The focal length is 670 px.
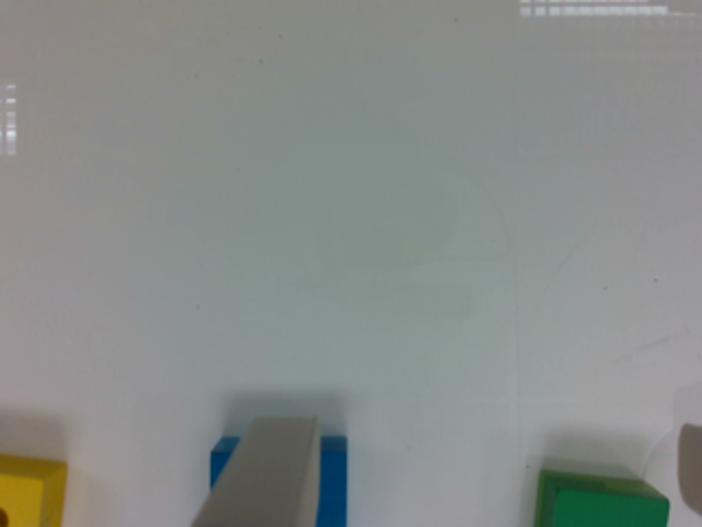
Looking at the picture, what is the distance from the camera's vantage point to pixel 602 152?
37.2cm

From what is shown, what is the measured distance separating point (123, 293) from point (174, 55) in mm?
133

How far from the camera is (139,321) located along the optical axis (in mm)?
373

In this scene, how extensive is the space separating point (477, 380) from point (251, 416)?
0.417ft

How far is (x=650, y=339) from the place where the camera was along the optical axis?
0.374 meters

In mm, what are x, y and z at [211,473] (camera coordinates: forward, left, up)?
(346, 72, -108)

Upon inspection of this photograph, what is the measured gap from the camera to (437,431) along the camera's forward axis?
0.375 meters

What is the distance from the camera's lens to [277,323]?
1.225ft

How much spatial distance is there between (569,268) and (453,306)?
67mm

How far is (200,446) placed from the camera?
0.374 m

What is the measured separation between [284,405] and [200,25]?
0.701ft

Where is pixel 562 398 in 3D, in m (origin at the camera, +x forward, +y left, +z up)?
(0.375, -0.116, -0.076)

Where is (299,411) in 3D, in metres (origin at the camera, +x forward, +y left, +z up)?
(0.375, 0.030, -0.083)

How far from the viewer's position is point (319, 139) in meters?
0.371

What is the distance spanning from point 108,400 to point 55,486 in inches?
1.98

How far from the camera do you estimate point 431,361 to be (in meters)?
0.374

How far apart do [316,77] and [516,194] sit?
0.418 feet

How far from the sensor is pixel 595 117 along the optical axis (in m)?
0.372
